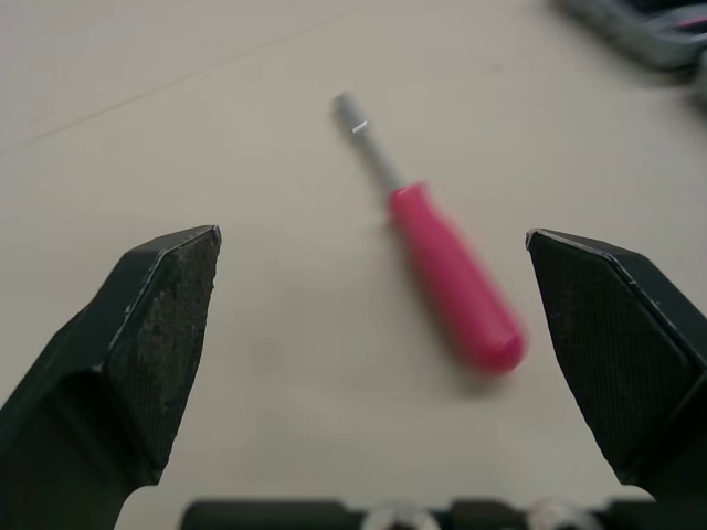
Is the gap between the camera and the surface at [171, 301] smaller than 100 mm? Yes.
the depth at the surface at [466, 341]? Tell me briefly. It's 141 mm away.
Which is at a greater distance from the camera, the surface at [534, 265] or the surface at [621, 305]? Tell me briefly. I'd go with the surface at [534, 265].
